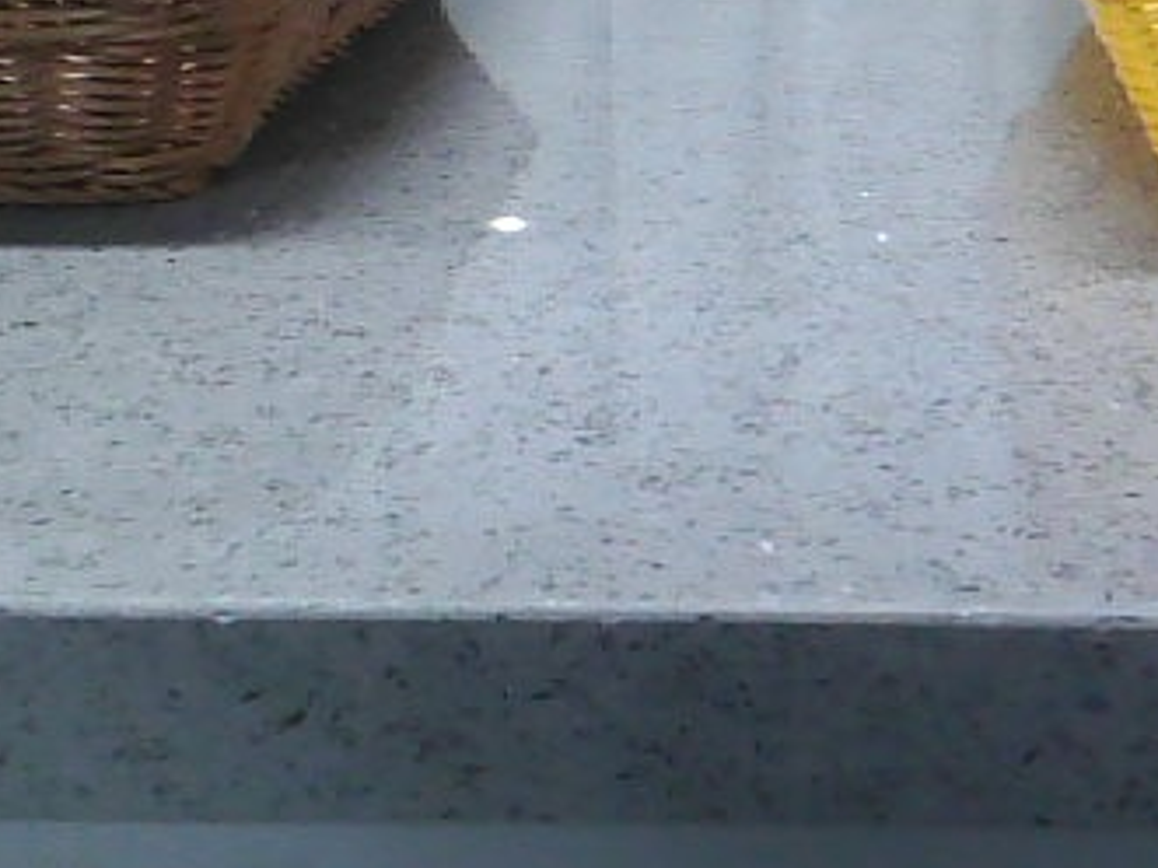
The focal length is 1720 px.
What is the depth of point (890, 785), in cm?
26.2
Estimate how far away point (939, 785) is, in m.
0.26
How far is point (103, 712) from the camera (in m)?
0.26
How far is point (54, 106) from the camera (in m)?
0.38
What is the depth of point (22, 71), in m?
0.37
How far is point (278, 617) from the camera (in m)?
0.25
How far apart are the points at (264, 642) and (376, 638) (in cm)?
1.7
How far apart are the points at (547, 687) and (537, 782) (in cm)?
1.7
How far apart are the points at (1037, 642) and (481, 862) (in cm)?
10.8
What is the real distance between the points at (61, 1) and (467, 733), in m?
0.19
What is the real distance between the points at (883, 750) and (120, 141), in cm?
24.0
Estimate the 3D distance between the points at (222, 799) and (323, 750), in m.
0.02
